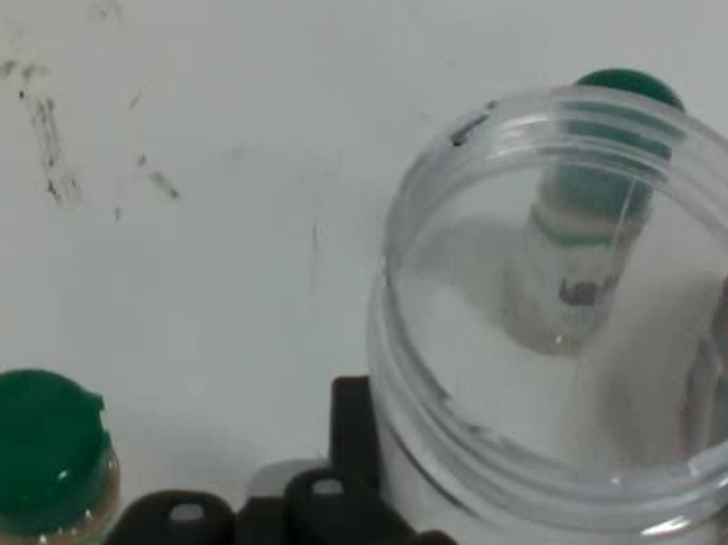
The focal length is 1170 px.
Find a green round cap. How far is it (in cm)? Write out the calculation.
Location: (24, 438)
Edge pixels: (25, 370), (25, 534)
Apparent span = 534 - 370 = 164 px
True span ≈ 3.9 cm
Depth = focal length * true span / apparent span = 1170 * 3.9 / 164 = 27.8 cm
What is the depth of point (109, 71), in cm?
46.9
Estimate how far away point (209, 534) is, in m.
0.139
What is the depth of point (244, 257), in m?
0.425
